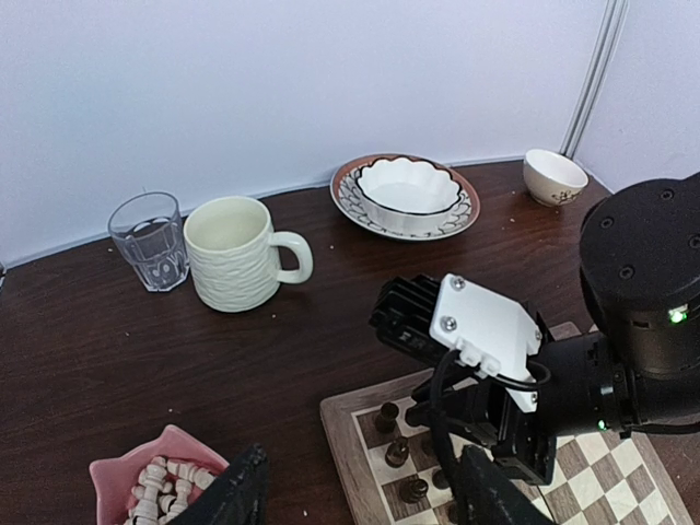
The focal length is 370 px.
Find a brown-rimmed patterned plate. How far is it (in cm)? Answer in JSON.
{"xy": [343, 186], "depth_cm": 49.2}
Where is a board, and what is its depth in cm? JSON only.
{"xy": [610, 480], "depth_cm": 23.9}
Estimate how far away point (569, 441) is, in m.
0.269
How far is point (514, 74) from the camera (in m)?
0.572
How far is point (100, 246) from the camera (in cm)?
43.3
